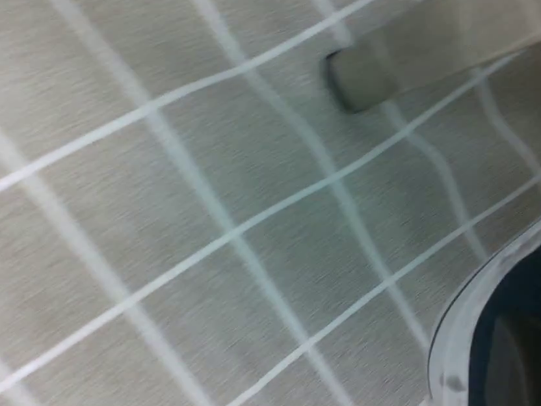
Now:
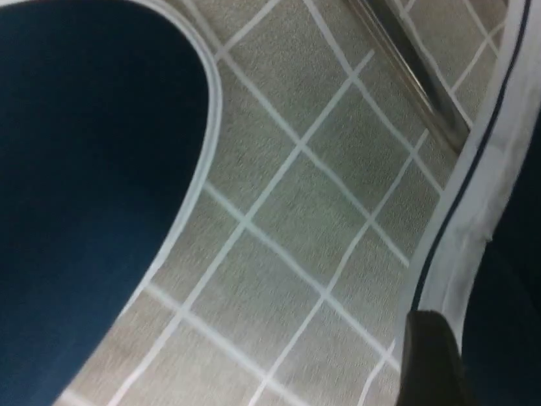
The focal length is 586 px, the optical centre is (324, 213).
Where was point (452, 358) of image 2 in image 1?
on the gripper
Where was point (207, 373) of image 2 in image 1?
out of view
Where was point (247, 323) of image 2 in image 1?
out of view
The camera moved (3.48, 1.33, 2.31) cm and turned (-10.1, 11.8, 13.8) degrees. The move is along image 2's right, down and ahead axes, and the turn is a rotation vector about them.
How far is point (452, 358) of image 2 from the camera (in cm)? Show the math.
Match in image 1: it moves with the camera, so can't triangulate
Estimated depth ~ 9.7 cm
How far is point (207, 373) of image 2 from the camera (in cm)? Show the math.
Match in image 1: out of view, so can't triangulate
Estimated depth ~ 21.1 cm
